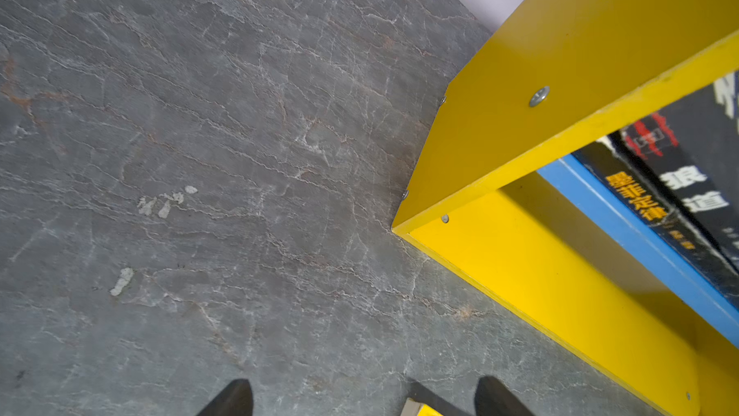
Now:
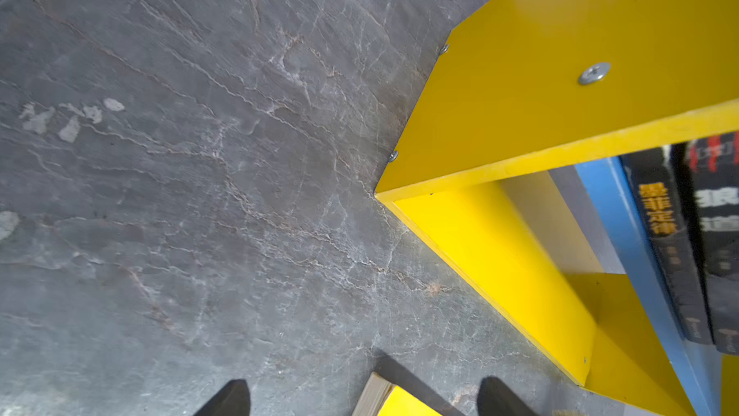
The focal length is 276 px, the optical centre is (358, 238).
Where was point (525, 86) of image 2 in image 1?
[495, 116]
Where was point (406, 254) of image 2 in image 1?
[430, 280]
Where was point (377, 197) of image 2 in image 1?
[394, 231]
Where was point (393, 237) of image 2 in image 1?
[415, 265]
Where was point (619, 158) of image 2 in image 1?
[573, 158]
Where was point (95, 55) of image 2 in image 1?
[180, 160]
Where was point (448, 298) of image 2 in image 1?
[483, 322]
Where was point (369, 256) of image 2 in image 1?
[392, 284]
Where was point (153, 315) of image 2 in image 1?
[215, 340]
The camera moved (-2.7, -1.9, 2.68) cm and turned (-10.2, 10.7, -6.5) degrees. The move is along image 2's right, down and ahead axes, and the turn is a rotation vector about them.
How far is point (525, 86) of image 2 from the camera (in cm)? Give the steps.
Match in image 1: (495, 116)
Lens distortion: small, but non-square pixels can throw off triangulation
Estimated depth ≈ 15.4 cm
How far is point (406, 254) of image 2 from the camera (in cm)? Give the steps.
Match in image 1: (430, 280)
Lens distortion: small
Without the rotation = (430, 280) rotated by (10.2, -10.7, 6.5) degrees = (374, 235)
Disparity in x = 374 - 406 = -32 px
Pixels from centre = 374 - 358 = 16 px
Depth = (focal length * move right - pixels from centre * move ahead) / disparity = (276 * (-2.7) - 16 * 2.68) / (-32) = (-745.2 - 42.88) / (-32) = -788.08 / (-32) = 24.6 cm
